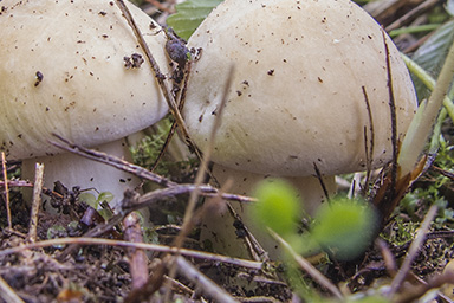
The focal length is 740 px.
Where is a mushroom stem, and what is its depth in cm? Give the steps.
Pixel: (247, 186)
Edge pixels: (201, 233), (333, 176)
Size in pixels = √((333 - 201)² + (233 - 176)²) = 144 px
True size ≈ 3.6 cm
Distance from the camera = focal length · true size / size in pixels = 740 · 3.6 / 144 = 18.5 cm
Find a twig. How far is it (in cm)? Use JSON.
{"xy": [71, 244], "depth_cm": 15.2}
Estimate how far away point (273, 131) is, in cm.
16.4
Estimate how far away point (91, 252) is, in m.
0.160
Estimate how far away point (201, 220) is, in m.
0.196
